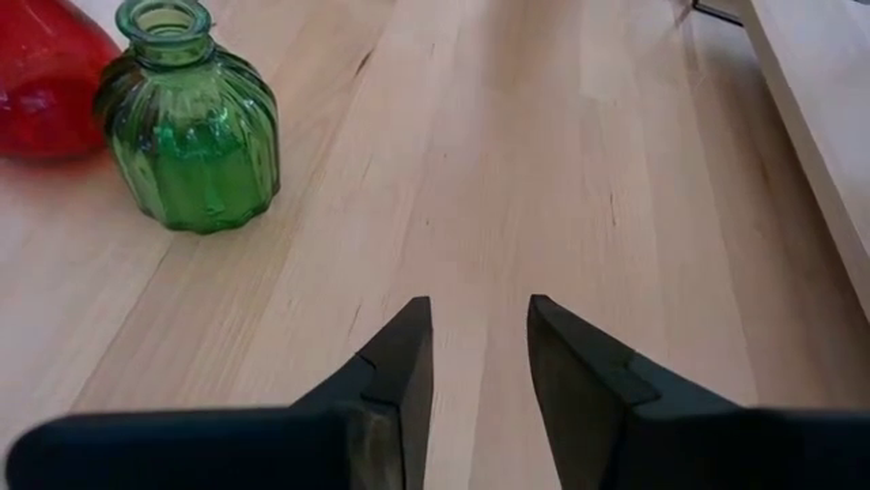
Input: Moving the red vase near x=59, y=49 away from the photo's centre by pushing: which side is the pusher on, left or right?
(1) left (2) right
Output: 2
Input: To move the green vase near x=185, y=109 farther from the middle of the picture, which way would it have to go, right or left?
(1) left (2) right
Output: 1
Input: To tow the green vase near x=185, y=109 toward the nearer side edge of the picture, do you pull it left?
(1) yes (2) no
Output: 1
